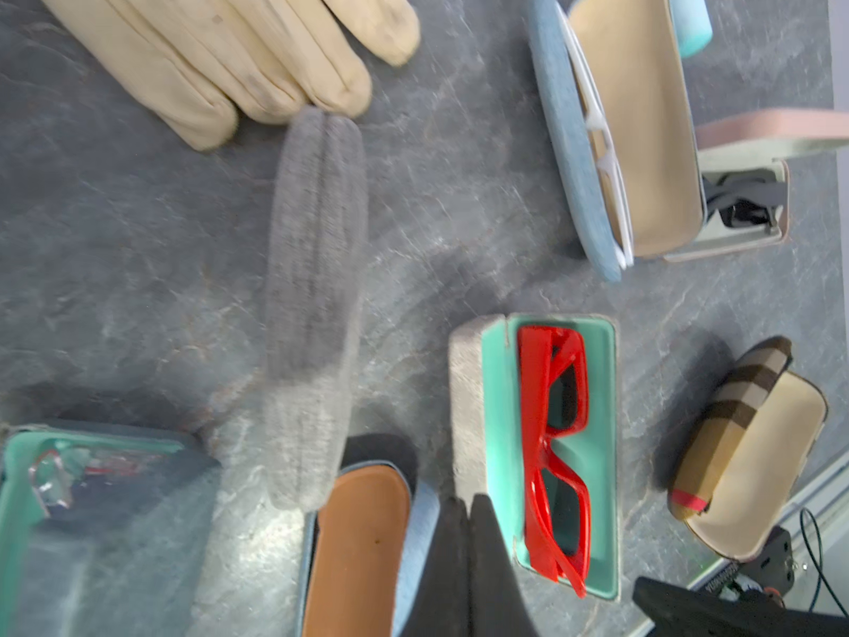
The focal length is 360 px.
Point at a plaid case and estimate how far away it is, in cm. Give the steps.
Location: (740, 396)
Endpoints: (673, 515), (776, 336)
Size in the image = √((776 − 673)² + (515 − 336)²) = 207 px
True size ≈ 15.2 cm
Distance = focal length × true size / size in the image = 360 × 15.2 / 207 = 26.4 cm
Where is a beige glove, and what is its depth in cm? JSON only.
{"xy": [192, 54], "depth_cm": 15.5}
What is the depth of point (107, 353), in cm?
16.1
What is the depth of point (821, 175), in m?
0.351
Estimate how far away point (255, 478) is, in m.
0.188
